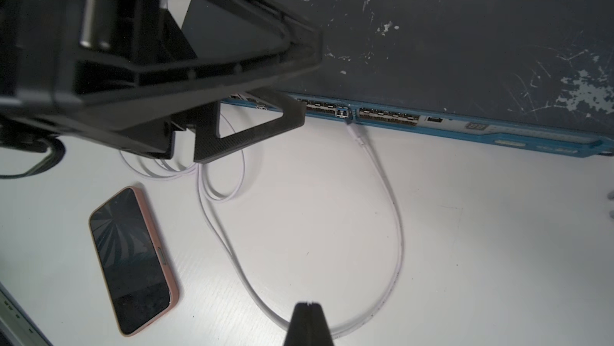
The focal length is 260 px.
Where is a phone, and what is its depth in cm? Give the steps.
Pixel: (139, 276)
Edge pixels: (111, 197), (152, 321)
Span in pixels = sqrt((152 - 111)^2 + (321 - 197)^2) = 131 px
Real span ≈ 15.1 cm
Depth = focal length * real span / span in pixels = 260 * 15.1 / 131 = 30.0 cm
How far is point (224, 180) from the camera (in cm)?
31.2
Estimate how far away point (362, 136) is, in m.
0.29
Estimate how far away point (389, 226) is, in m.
0.26
